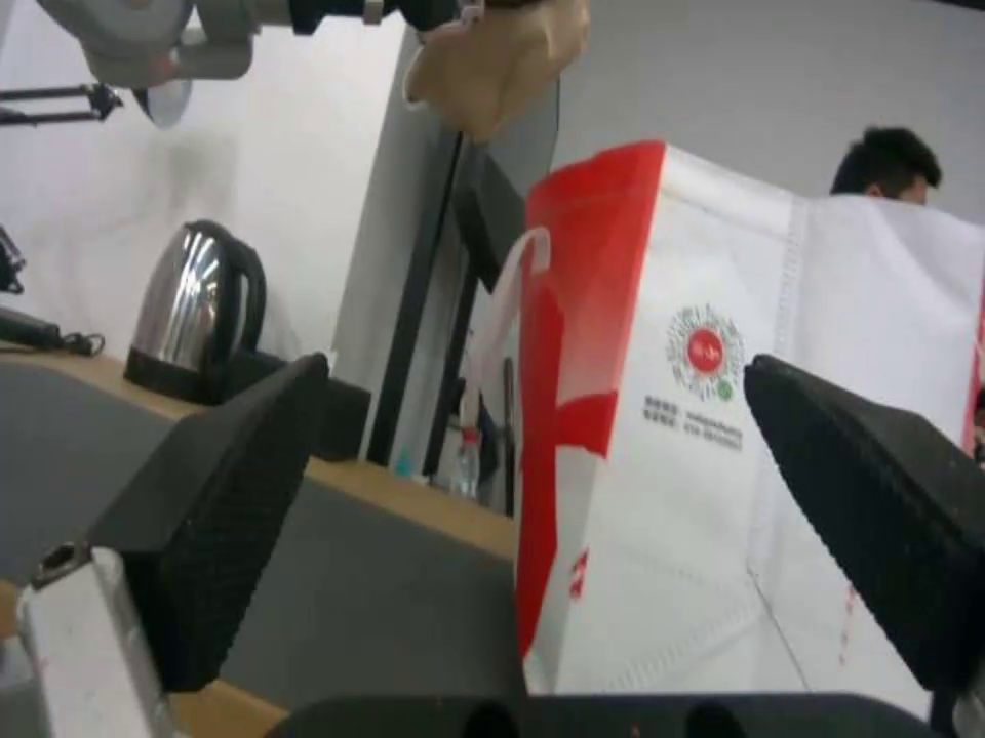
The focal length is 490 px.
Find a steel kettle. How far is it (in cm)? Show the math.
Pixel: (183, 346)
Edge pixels: (145, 296), (261, 328)
Apparent size = √((261 − 145)² + (328 − 296)²) = 120 px
Physical size ≈ 19.5 cm
Depth = focal length × physical size ÷ apparent size = 490 × 19.5 ÷ 120 = 79.6 cm
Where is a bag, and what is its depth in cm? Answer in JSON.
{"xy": [665, 268], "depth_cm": 31.4}
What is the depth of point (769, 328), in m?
0.30
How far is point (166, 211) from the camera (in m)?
0.98
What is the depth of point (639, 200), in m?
0.32
